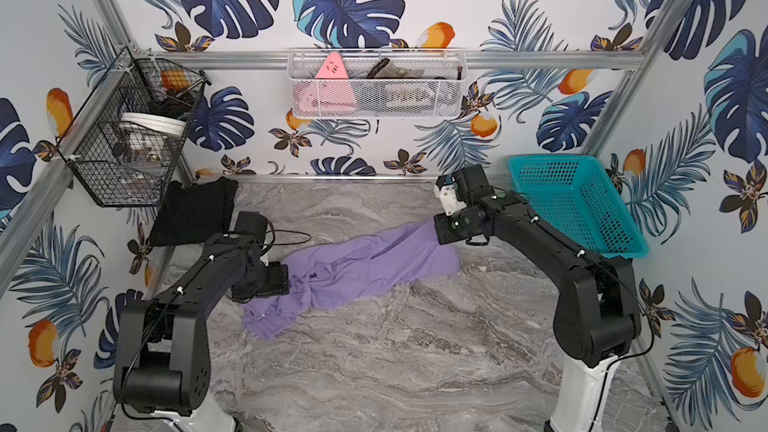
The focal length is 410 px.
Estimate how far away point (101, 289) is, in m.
0.865
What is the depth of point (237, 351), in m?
0.906
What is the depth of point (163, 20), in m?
0.898
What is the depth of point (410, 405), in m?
0.838
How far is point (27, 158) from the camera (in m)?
0.666
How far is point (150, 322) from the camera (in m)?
0.500
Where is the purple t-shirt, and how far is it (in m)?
(321, 276), 1.020 m
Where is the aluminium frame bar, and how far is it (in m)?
(397, 57), 0.942 m
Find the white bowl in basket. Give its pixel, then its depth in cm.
(158, 124), 81.4 cm
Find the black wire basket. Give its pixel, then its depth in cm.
(123, 152), 94.8 cm
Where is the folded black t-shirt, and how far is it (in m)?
(205, 205), 1.138 m
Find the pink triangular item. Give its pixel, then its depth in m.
(331, 92), 0.883 m
